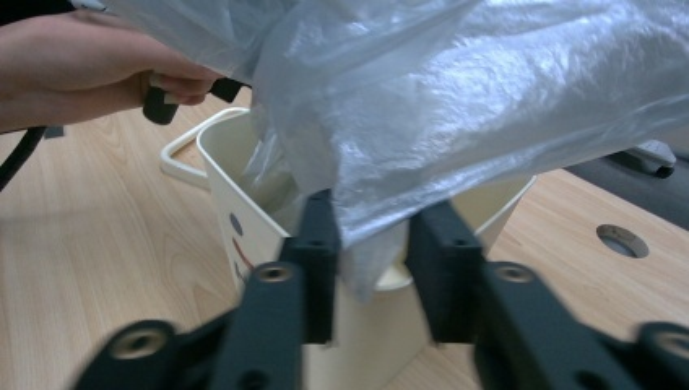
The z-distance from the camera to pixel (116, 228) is 0.333 m.
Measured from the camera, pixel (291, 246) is 0.078 m away.
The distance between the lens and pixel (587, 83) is 0.089 m.
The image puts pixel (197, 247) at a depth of 0.323 m.
